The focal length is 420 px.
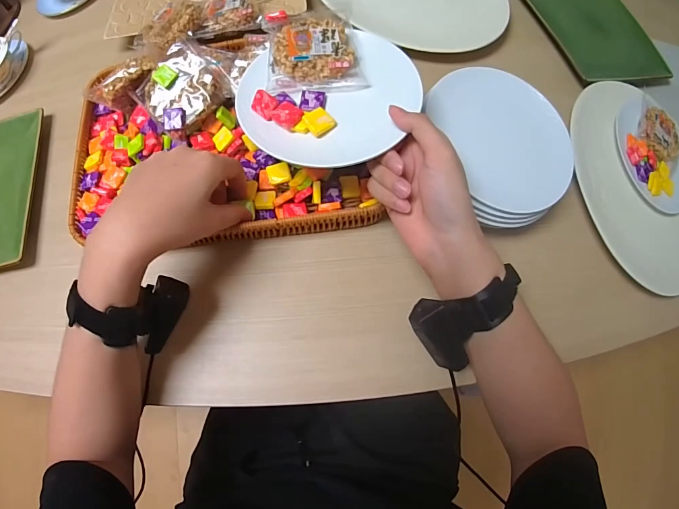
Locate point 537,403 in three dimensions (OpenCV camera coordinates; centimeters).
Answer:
(18.0, 12.7, 31.7)

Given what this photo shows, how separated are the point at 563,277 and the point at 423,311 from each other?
0.697 ft

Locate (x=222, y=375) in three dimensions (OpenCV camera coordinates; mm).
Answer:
(-113, 123, 391)

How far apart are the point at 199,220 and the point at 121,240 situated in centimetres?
6.7

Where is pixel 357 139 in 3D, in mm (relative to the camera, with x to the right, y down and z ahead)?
(18, -97, 347)

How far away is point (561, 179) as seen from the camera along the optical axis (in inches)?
15.29

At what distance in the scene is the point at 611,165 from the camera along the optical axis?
46.9 cm

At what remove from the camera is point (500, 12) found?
1.663 feet

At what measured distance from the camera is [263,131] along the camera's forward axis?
1.159 ft

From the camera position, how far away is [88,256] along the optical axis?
27.4 cm

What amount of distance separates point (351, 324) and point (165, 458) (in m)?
0.92

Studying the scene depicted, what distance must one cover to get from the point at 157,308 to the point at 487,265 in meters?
0.28

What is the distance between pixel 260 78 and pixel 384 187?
0.16m

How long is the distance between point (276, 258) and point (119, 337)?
0.18 metres

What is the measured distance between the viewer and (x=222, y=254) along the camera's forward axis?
0.43m

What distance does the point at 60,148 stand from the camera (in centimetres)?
45.2

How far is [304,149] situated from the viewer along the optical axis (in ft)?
1.15

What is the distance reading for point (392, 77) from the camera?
365 mm
